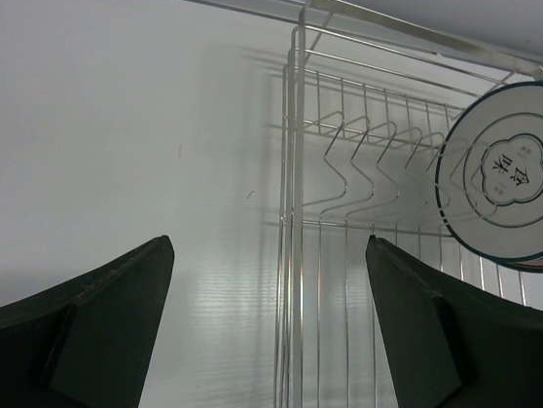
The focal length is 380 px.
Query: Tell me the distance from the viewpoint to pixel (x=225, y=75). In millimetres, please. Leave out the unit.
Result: 414
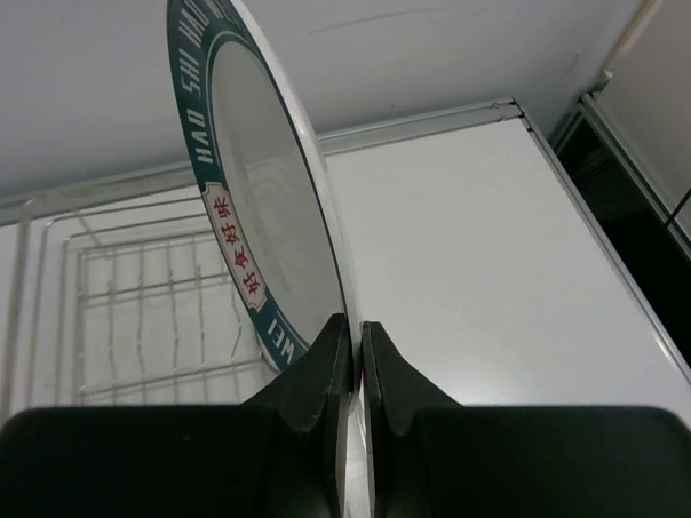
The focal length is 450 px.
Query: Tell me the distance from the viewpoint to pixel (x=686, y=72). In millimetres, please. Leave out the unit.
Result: 648
